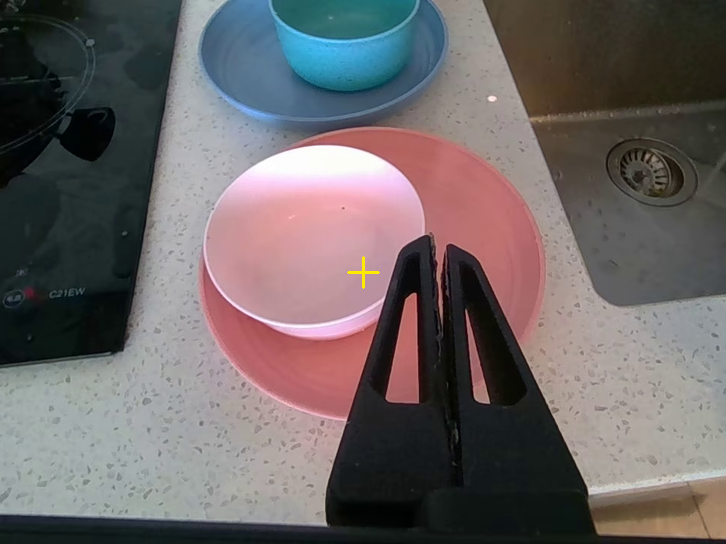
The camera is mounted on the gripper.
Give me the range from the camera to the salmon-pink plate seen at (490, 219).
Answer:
Depth: 31.9 centimeters.
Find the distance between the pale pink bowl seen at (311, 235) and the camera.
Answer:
Somewhere near 32.8 centimeters.
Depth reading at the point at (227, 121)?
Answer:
Somewhere near 40.2 centimeters.
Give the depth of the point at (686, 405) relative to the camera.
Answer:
Somewhere near 27.2 centimeters.
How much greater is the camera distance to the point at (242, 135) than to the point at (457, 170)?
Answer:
Looks like 5.6 centimeters.
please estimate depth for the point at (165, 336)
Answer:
Depth: 31.5 centimeters.
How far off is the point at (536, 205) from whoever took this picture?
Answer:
Around 34.5 centimeters.
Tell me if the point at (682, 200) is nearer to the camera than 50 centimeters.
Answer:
no
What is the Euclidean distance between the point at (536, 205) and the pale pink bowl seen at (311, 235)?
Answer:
The distance is about 16.0 centimeters.
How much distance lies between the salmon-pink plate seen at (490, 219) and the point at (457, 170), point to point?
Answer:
roughly 4.4 centimeters
